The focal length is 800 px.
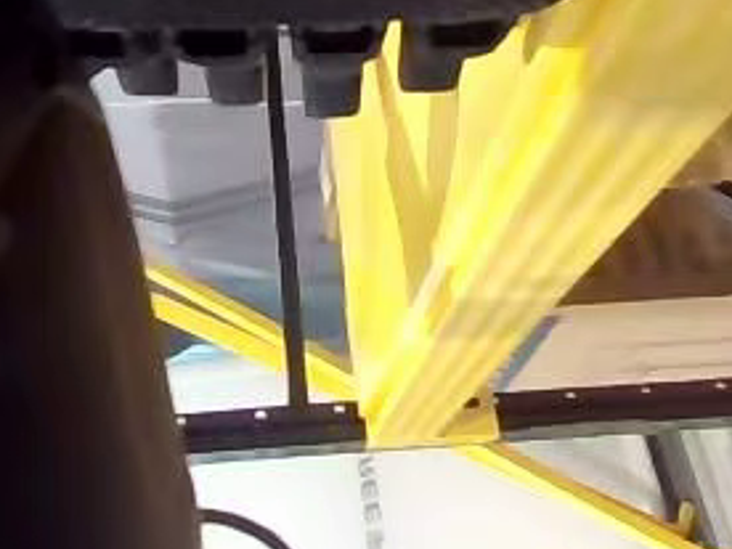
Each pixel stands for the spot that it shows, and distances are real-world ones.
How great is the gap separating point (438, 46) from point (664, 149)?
9.1cm

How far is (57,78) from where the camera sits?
2.27 inches

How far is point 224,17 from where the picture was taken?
7.7cm

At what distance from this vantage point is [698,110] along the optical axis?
177 millimetres

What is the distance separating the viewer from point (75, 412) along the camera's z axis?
6.3 centimetres

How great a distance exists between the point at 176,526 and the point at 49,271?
3.4 cm

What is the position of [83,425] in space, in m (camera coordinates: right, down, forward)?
(-0.023, 0.012, 0.064)

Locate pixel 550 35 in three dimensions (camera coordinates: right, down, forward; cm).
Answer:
(3.9, -5.2, 17.8)

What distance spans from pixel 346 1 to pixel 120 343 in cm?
3.9

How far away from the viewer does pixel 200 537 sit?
94 millimetres

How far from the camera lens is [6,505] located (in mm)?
57

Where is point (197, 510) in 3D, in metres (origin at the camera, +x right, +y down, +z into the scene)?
(-0.018, 0.025, 0.089)

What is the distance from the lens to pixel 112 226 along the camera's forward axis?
67mm

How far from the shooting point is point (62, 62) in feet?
0.192

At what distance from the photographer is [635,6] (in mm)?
145
